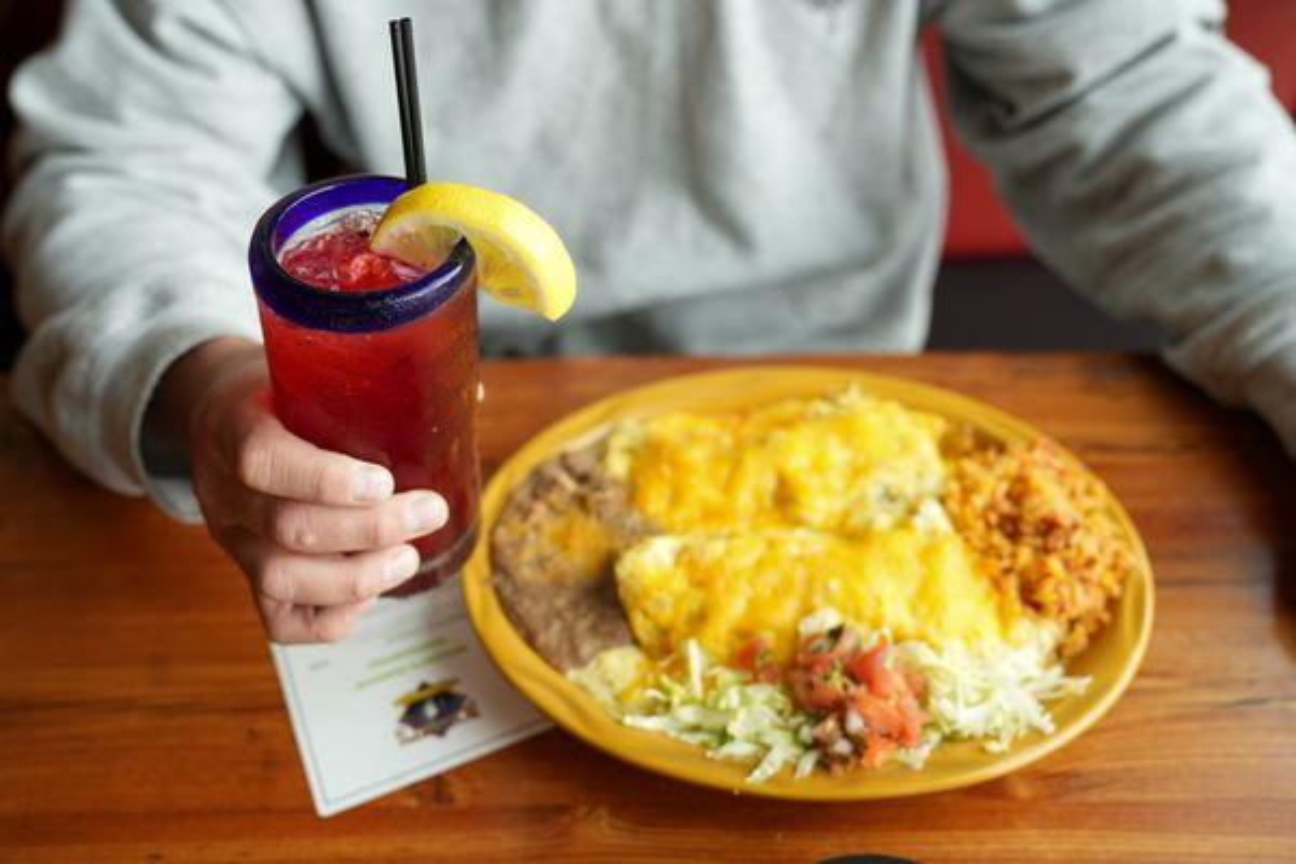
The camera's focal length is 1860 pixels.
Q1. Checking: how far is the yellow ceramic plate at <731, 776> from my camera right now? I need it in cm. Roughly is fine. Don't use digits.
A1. seventy-four centimetres

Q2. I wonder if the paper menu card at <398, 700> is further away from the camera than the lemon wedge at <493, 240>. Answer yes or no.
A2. yes

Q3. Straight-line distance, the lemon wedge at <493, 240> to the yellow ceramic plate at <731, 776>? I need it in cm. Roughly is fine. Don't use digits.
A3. twenty-four centimetres

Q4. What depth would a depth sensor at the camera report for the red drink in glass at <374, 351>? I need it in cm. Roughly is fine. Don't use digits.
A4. sixty-seven centimetres

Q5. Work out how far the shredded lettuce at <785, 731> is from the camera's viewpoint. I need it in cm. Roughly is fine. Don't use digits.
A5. seventy-six centimetres

